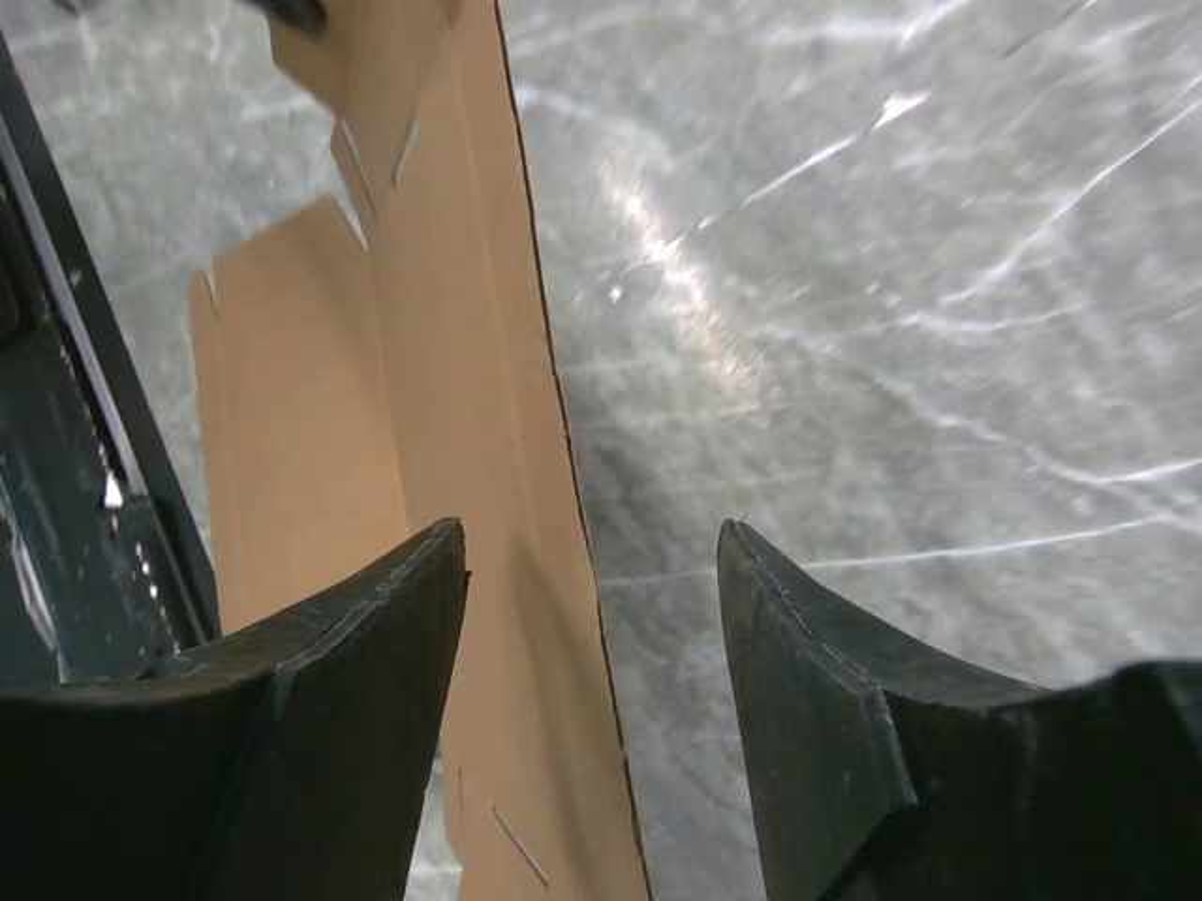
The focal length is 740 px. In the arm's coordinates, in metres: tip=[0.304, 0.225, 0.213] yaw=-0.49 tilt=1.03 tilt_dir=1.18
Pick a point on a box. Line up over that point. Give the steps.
Box: pixel (432, 299)
Going straight down, the gripper lands at: (591, 538)
Offset right in the image ≈ -0.052 m
Offset up in the image ≈ 0.066 m
Image right, in the arm's axes = (cos(yaw), sin(yaw)) = (cos(-0.49), sin(-0.49)) = (0.882, -0.471)
Image up, in the arm's axes = (-sin(yaw), cos(yaw)) = (0.471, 0.882)
Move = offset right × image right + offset up × image up = -0.052 × (0.882, -0.471) + 0.066 × (0.471, 0.882) = (-0.015, 0.083) m
Target = tip + move = (0.304, 0.225) + (-0.015, 0.083) = (0.289, 0.308) m
Distance to move = √((-0.015)² + 0.083²) = 0.084 m
Lined up before the move (within 0.02 m)? 0.084 ≥ 0.02, so no
